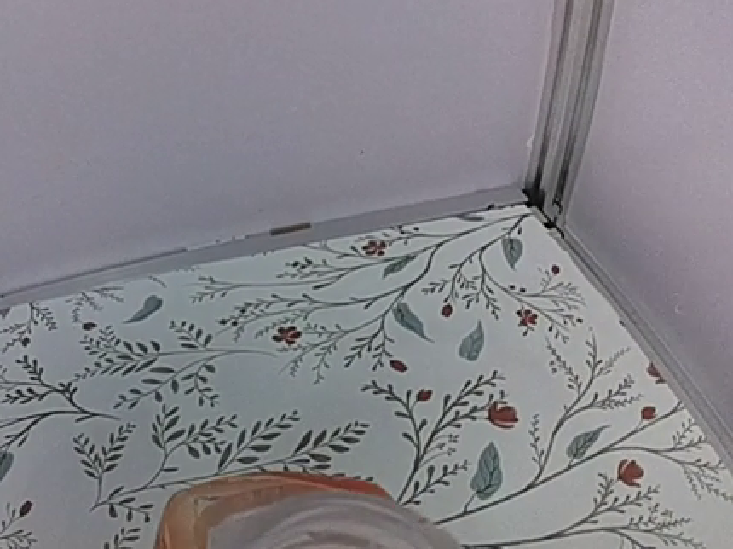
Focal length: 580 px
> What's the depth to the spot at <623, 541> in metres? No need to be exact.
About 0.24m.
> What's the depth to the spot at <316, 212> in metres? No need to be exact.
The camera is 0.43m from the spot at <316, 212>.
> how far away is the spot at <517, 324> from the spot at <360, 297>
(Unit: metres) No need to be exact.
0.10m or so.
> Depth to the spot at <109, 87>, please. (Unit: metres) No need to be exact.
Its depth is about 0.31m.
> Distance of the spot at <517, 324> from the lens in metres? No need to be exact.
0.34m.
